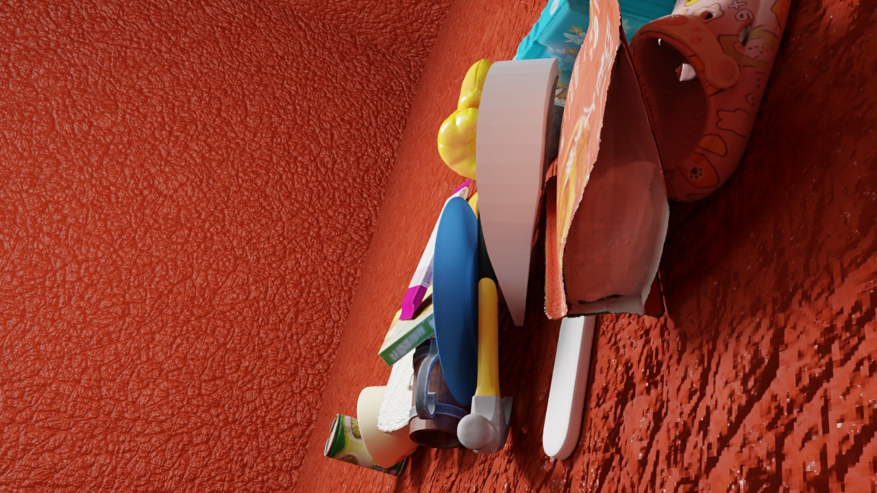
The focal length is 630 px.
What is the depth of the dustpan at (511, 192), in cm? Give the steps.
Edges: (544, 58), (516, 325)
Actual size ≈ 26.3 cm
Apparent size = √((544 - 516)² + (325 - 58)²) = 268 px
Depth = focal length · actual size / apparent size = 630 · 26.3 / 268 = 61.8 cm
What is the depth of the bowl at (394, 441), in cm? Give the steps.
Edges: (361, 390), (400, 460)
Actual size ≈ 11.6 cm
Apparent size = √((400 - 361)² + (460 - 390)²) = 80 px
Depth = focal length · actual size / apparent size = 630 · 11.6 / 80 = 91.3 cm
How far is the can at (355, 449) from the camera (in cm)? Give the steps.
Edges: (327, 439), (406, 462)
Actual size ≈ 12.8 cm
Apparent size = √((406 - 327)² + (462 - 439)²) = 82 px
Depth = focal length · actual size / apparent size = 630 · 12.8 / 82 = 98.3 cm
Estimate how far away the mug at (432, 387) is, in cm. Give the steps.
Edges: (433, 338), (426, 446)
Actual size ≈ 12.9 cm
Apparent size = √((433 - 426)² + (446 - 338)²) = 108 px
Depth = focal length · actual size / apparent size = 630 · 12.9 / 108 = 75.2 cm
